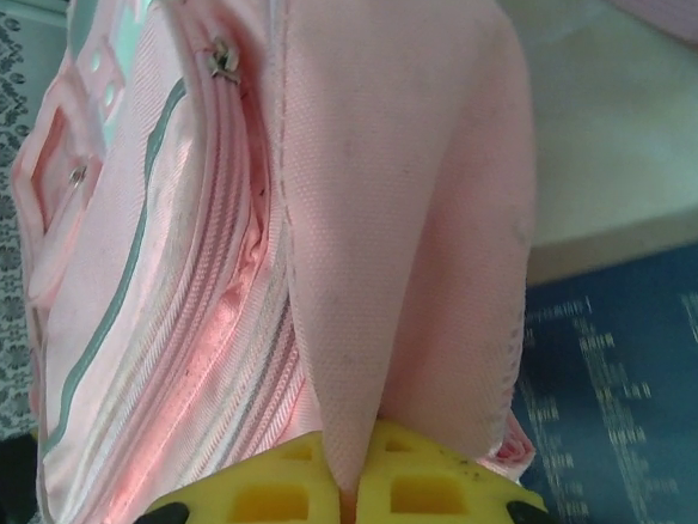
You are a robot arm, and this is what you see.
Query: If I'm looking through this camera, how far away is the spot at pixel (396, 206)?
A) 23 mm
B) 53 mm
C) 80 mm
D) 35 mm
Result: C
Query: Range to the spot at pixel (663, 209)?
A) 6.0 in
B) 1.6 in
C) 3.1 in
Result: A
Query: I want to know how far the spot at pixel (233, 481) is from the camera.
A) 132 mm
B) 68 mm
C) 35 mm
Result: B
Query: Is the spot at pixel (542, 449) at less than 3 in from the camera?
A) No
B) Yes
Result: A
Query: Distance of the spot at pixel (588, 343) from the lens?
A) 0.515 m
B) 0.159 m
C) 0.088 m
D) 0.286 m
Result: B
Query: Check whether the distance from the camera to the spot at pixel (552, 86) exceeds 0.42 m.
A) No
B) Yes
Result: A
